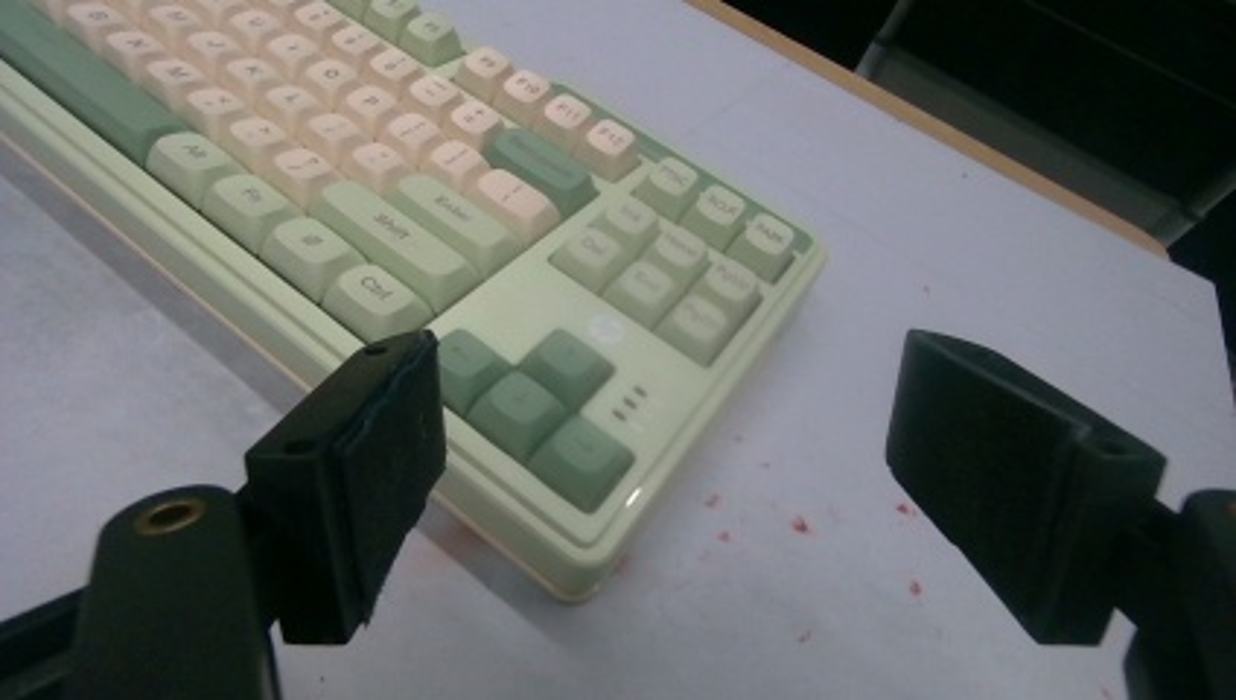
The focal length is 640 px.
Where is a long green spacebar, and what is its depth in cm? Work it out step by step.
Pixel: (56, 65)
Endpoints: (64, 104), (97, 60)
Apparent size = sqrt((97 - 64)^2 + (104 - 60)^2) = 55 px
Physical size: about 1.7 cm
Depth = focal length * physical size / apparent size = 640 * 1.7 / 55 = 19.8 cm
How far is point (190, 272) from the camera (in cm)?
16.8
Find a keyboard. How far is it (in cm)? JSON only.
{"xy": [374, 188], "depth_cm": 18.8}
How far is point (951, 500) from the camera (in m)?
0.085
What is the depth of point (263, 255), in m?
0.167
